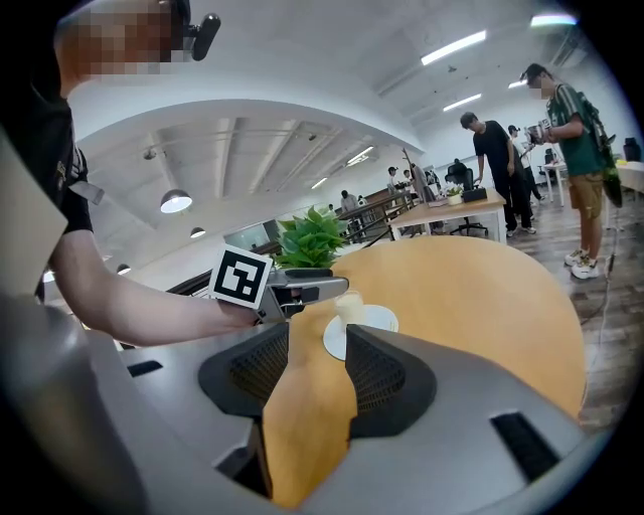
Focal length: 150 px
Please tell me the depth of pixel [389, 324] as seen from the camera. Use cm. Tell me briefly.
Roughly 26.6 cm from the viewpoint.
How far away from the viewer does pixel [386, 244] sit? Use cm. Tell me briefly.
Roughly 79.5 cm.
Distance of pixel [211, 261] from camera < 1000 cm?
yes
